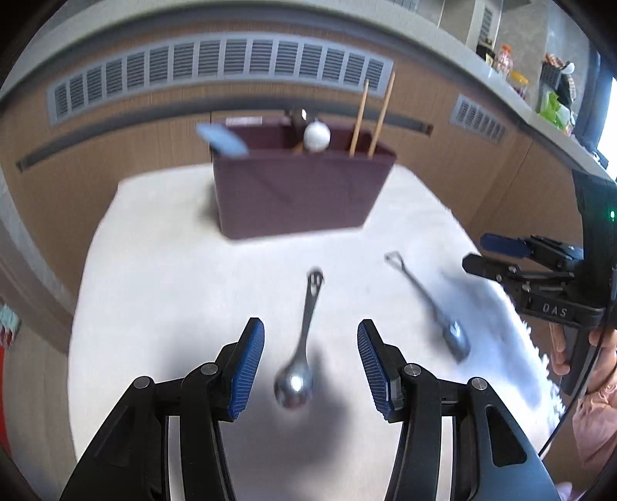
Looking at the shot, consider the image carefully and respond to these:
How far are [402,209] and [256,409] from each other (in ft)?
1.061

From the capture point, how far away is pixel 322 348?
0.181 metres

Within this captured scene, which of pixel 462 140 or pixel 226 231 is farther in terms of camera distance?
pixel 462 140

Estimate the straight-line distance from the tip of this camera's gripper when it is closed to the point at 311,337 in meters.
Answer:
0.062

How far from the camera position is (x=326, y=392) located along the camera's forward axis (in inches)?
6.17

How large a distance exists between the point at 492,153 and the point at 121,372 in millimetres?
883

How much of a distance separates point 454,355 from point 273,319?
17.9 cm

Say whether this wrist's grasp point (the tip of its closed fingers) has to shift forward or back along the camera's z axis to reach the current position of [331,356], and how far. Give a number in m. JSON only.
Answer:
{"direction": "forward", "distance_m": 0.047}

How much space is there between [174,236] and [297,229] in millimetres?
138

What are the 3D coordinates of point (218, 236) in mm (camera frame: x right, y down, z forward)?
(-97, -25, 241)

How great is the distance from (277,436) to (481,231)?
0.902 m

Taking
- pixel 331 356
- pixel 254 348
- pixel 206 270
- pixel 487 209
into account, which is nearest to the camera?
pixel 254 348

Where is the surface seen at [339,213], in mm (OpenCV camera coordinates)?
(33, -50, 254)

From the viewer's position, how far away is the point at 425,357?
0.610ft

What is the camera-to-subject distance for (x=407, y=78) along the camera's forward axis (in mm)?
306

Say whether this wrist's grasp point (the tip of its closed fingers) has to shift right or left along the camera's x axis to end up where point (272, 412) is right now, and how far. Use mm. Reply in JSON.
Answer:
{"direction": "left", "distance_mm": 25}

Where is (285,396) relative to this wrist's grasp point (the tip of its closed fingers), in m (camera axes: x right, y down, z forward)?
(-0.017, 0.064, 0.020)

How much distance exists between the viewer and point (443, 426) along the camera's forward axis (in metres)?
0.141

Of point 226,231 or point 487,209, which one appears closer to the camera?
point 226,231

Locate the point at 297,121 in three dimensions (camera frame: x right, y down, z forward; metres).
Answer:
(-0.012, -0.139, 0.211)

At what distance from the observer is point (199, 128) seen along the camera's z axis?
149 mm

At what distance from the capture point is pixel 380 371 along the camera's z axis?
3.01 inches

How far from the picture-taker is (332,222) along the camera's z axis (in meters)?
0.261

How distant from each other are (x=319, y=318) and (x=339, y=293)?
0.034 m

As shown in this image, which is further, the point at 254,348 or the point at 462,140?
the point at 462,140

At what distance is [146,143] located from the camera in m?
0.272

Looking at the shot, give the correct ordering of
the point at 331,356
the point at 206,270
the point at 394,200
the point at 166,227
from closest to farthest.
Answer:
the point at 331,356 < the point at 206,270 < the point at 166,227 < the point at 394,200
